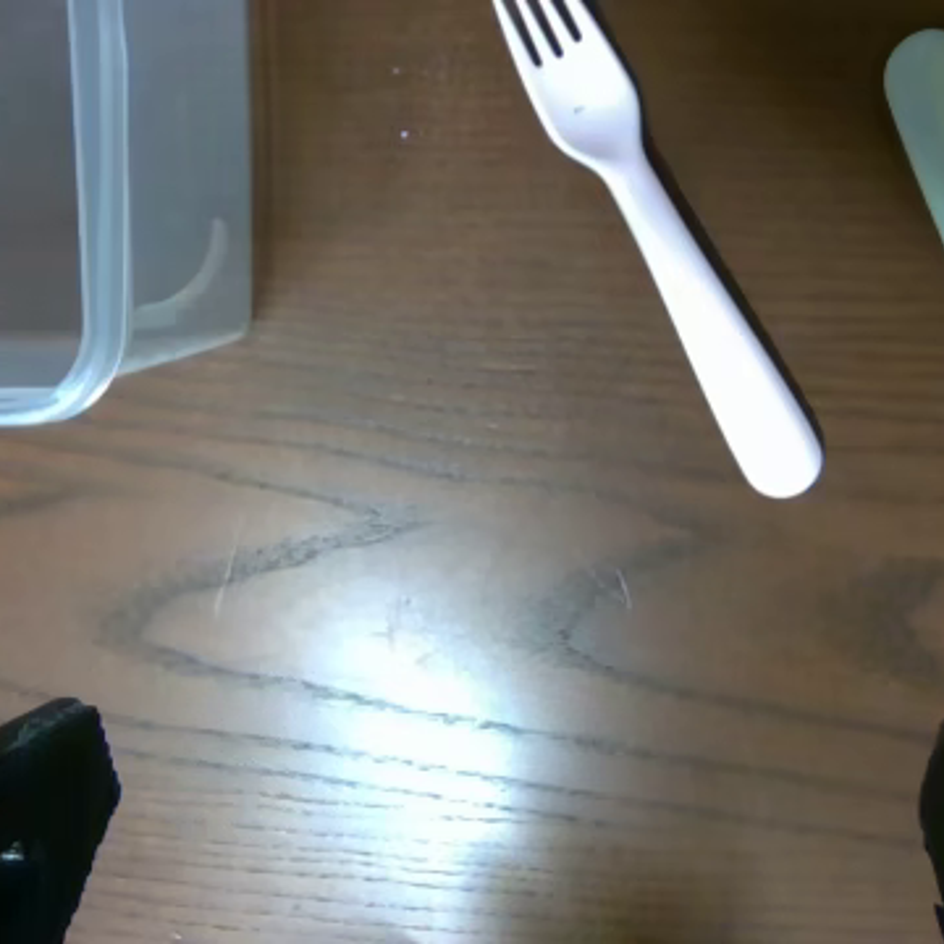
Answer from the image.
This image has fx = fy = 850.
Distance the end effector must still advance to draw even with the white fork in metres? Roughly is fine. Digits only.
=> 0.18
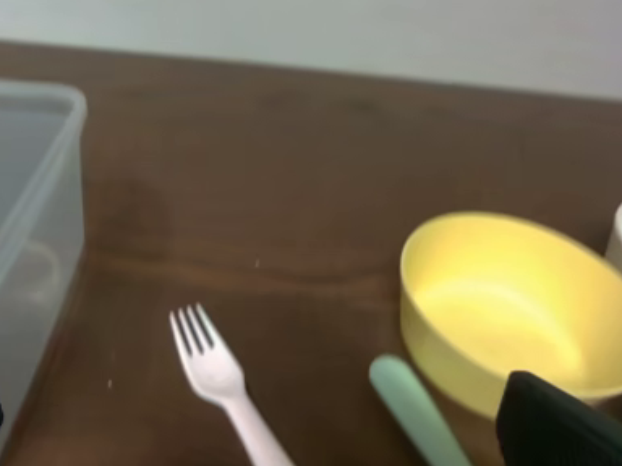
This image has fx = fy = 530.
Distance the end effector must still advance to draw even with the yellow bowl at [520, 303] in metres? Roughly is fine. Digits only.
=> 0.19
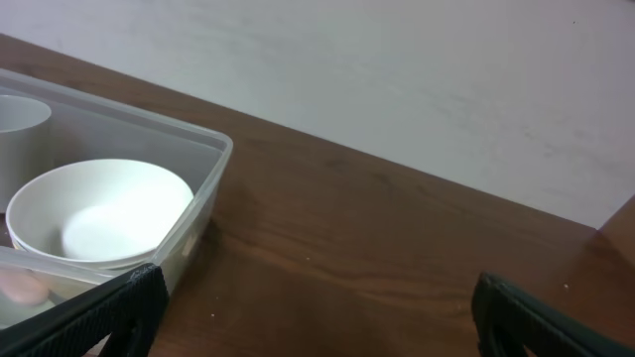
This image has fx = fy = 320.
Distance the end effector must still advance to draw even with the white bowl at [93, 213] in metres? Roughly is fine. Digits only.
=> 0.15
